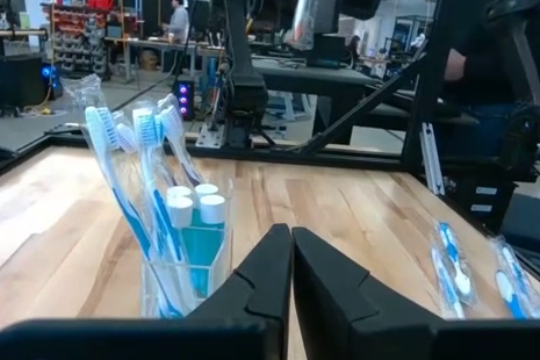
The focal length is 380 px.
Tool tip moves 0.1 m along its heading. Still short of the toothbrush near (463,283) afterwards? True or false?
True
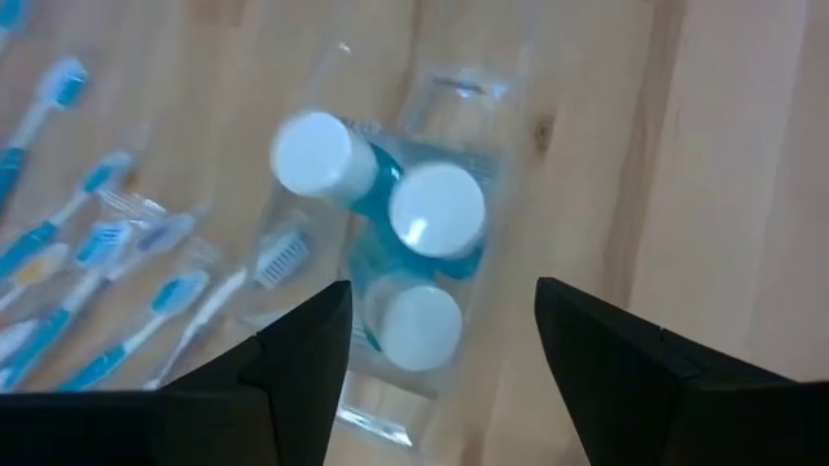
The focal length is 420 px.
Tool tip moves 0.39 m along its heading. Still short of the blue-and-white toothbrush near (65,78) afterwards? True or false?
False
